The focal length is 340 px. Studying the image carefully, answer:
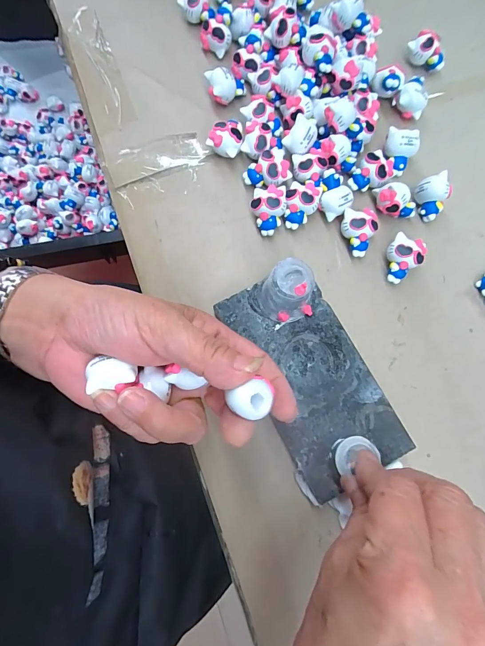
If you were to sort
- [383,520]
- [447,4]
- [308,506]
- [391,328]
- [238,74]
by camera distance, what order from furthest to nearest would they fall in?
[447,4] > [238,74] > [391,328] > [308,506] > [383,520]

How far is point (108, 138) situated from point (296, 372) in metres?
0.242

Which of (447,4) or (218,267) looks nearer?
(218,267)

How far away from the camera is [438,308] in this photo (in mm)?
266

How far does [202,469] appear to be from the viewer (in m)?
0.239

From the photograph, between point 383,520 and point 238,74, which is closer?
point 383,520

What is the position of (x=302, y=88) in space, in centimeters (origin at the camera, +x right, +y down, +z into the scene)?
(4.7, -18.4, 26.4)

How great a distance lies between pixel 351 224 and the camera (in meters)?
0.250

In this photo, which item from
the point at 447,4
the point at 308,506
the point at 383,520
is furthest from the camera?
the point at 447,4

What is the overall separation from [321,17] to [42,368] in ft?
1.222

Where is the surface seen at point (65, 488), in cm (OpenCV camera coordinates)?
(-9.5, 8.9, 18.1)

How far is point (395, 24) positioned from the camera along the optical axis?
0.531 metres

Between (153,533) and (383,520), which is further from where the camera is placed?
(153,533)

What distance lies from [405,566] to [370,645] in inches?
1.22

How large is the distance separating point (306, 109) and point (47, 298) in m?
0.233

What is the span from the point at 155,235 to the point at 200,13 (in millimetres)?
208

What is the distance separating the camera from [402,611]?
0.118 meters

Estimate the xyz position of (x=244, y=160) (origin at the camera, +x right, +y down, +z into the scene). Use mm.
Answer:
(2, -131, 273)

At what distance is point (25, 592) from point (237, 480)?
12.8 centimetres

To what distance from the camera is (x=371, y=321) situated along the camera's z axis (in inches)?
10.21

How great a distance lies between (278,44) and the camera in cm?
28.1

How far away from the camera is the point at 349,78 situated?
26.8 centimetres

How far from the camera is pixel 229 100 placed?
279mm
